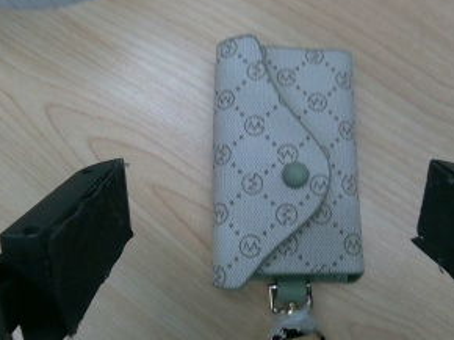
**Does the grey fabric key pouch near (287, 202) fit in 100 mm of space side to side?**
Yes.

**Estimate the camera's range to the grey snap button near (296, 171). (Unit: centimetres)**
About 13.9 cm.

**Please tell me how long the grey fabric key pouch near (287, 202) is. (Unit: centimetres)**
Probably 10.1 cm.

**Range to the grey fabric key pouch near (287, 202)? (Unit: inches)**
I'd say 5.4 in.

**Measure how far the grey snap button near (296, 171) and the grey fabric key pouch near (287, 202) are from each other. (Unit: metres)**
I get 0.013 m.

